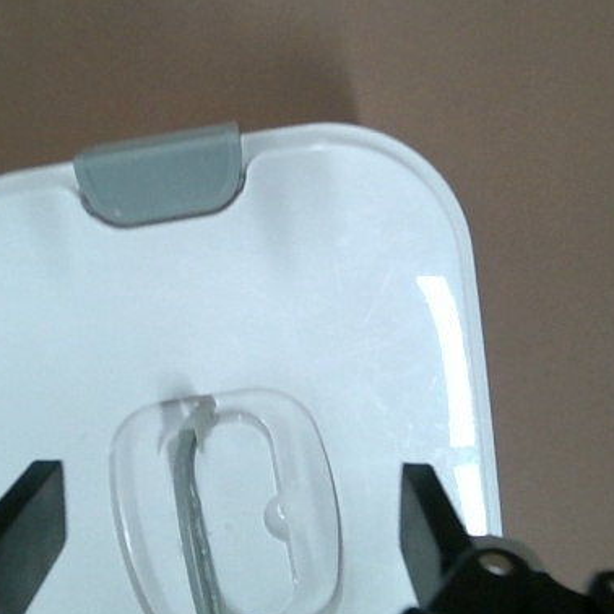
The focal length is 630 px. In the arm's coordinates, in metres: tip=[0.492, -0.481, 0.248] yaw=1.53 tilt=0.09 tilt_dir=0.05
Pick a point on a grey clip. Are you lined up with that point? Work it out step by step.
Grey clip: pixel (156, 179)
Spot straight below the gripper: (244, 373)
Gap right in the image ~ -0.030 m
Gap up in the image ~ 0.080 m
Image right, in the arm's axes = (cos(yaw), sin(yaw)) = (cos(1.53), sin(1.53)) = (0.041, 0.999)
Image up, in the arm's axes = (-sin(yaw), cos(yaw)) = (-0.999, 0.041)
Move = gap right * image right + gap up * image up = -0.030 * (0.041, 0.999) + 0.080 * (-0.999, 0.041) = (-0.081, -0.027) m
Goal = tip + move = (0.492, -0.481) + (-0.081, -0.027) = (0.411, -0.508) m
Distance to move = sqrt((-0.081)**2 + (-0.027)**2) = 0.085 m
Lined up (within 0.02 m)? 0.085 >= 0.02, so no
